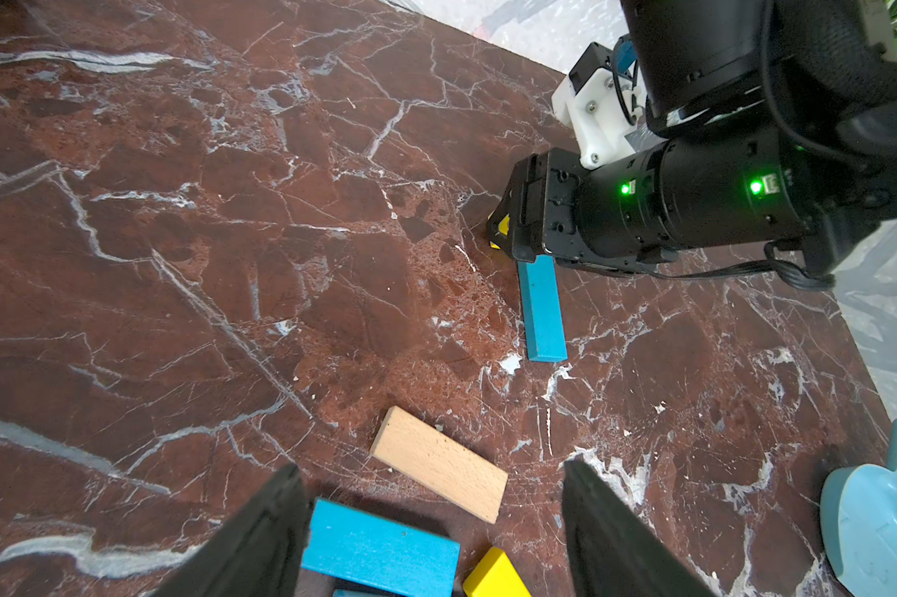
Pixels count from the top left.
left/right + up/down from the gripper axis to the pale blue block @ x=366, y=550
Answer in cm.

Move the gripper 3.6 cm left and 12.3 cm down.

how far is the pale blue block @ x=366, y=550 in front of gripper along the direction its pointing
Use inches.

About 1.9 in along the axis.

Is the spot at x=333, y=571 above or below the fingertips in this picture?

In the picture, the spot at x=333, y=571 is below the fingertips.

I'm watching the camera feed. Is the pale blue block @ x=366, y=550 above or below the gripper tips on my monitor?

In the frame, the pale blue block @ x=366, y=550 is below the gripper tips.

